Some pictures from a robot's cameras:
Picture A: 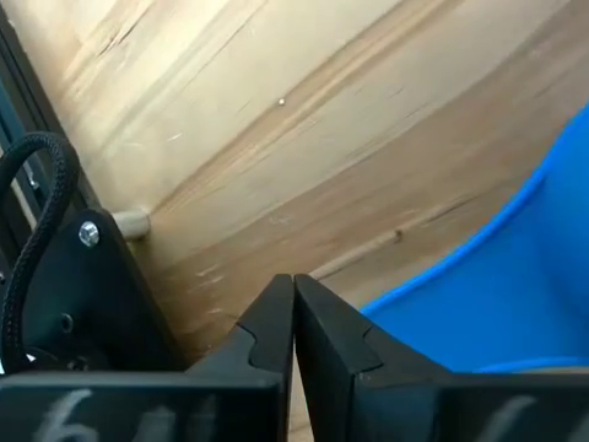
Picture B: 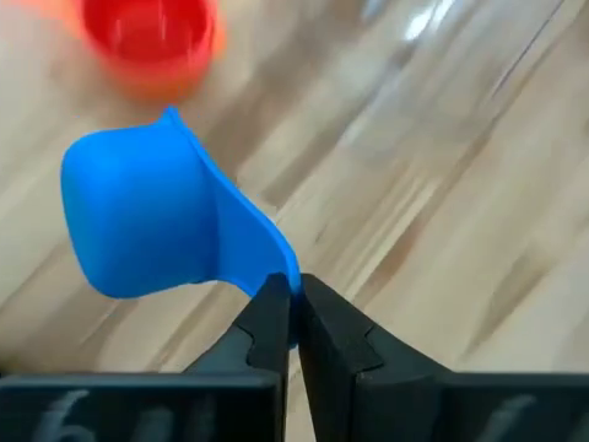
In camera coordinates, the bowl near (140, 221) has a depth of 12 centimeters.
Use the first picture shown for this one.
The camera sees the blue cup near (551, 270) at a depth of 11 centimeters.
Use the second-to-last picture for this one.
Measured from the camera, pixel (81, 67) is 17 centimeters away.
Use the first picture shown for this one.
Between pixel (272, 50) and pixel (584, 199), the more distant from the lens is pixel (272, 50).
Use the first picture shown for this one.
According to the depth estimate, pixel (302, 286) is 10 centimeters from the camera.
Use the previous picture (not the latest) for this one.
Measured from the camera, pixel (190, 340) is 17 centimeters away.
